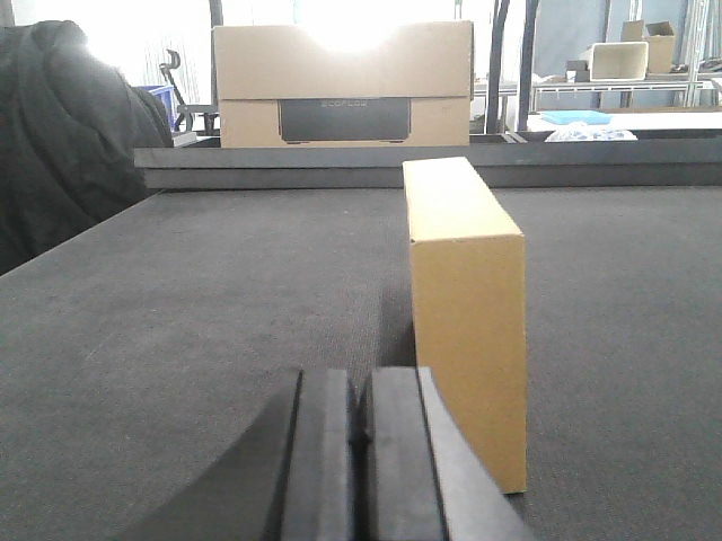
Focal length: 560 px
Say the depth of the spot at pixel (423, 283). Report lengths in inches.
Approximately 11 in
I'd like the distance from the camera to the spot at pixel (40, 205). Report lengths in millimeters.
Approximately 1182 mm
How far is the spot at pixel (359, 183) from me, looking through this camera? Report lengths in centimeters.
Approximately 105 cm
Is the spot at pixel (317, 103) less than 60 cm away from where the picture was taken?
No
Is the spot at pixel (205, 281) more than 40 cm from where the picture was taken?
Yes
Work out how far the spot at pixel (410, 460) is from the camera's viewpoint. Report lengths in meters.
Approximately 0.08 m
